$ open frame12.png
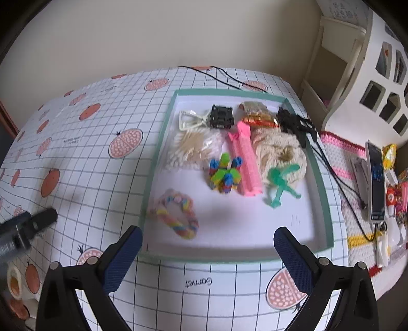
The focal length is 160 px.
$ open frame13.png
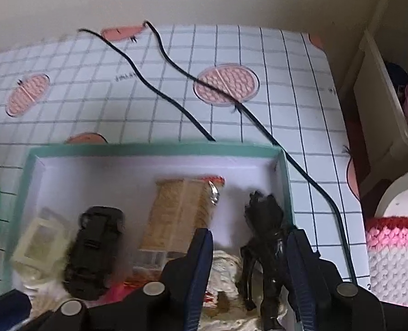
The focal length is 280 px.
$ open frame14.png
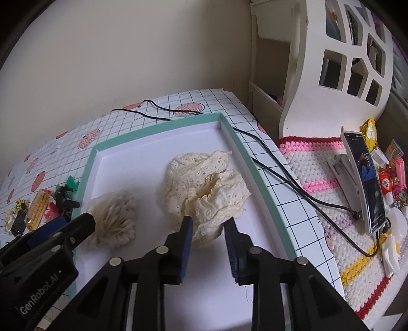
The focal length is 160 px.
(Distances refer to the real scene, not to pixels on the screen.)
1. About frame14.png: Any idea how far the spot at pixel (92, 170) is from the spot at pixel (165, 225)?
15.8 cm.
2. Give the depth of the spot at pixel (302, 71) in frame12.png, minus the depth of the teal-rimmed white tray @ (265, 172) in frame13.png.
17.5 cm.
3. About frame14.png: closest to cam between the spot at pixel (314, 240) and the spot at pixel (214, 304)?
The spot at pixel (214, 304).
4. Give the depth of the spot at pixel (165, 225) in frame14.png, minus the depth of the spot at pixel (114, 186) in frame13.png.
-6.0 cm.
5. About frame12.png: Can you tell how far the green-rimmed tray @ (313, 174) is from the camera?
19.2 cm.
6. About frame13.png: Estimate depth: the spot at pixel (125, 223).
20.8 cm.
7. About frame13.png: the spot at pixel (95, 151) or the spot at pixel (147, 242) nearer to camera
The spot at pixel (147, 242).
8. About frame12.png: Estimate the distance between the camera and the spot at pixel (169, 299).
12.4 cm.
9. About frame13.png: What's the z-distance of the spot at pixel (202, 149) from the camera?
21.7 cm.
